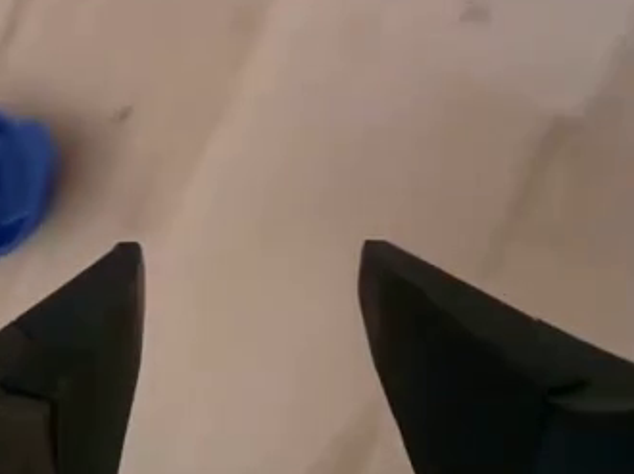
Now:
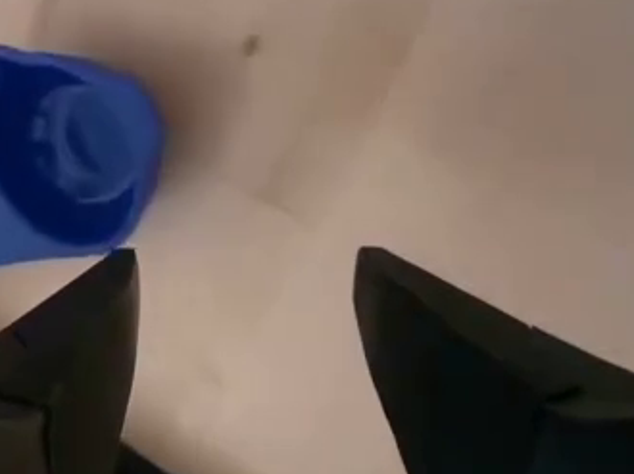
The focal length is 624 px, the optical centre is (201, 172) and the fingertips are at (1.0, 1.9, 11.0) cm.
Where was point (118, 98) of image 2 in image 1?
[31, 139]
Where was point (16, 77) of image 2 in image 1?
out of view
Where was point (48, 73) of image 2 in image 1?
out of view
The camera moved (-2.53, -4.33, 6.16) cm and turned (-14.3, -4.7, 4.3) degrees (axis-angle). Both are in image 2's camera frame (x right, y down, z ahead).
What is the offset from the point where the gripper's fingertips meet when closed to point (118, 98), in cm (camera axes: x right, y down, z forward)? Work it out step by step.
In image 1: (31, 139)
Lens distortion: small
Corrected for the turn = (31, 139) rotated by (14.3, 4.7, -4.3) degrees = (71, -9)
Shift in y = -9 - 98 = -107 px
Pixels from centre = -9 - 172 = -181 px
Depth = (focal length * move down - pixels from centre * move ahead) / shift = (624 * (-4.33) - (-181) * 6.16) / (-107) = (-2701.92 - (-1114.96)) / (-107) = -1586.96 / (-107) = 14.8 cm
Right of the camera = (x - centre x) * depth / focal length = (118 - 201) * 14.8 / 624 = -2.0 cm
Down from the camera = (y - centre y) * depth / focal length = (98 - 172) * 14.8 / 624 = -1.8 cm
Offset = (right, down, depth) - fingertips = (-2.0, -1.8, 14.8) - (1.0, 1.9, 11.0) = (-3.0, -3.7, 3.8) cm
Between the fingers? no
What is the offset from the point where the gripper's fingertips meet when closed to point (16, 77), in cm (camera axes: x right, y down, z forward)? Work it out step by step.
In image 1: out of view, so can't triangulate
Estimated depth ~ 16.8 cm
Right of the camera = (x - centre x) * depth / focal length = (16 - 201) * 16.8 / 624 = -5.0 cm
Down from the camera = (y - centre y) * depth / focal length = (77 - 172) * 16.8 / 624 = -2.6 cm
Offset = (right, down, depth) - fingertips = (-5.0, -2.6, 16.8) - (1.0, 1.9, 11.0) = (-6.0, -4.5, 5.8) cm
Between the fingers? no
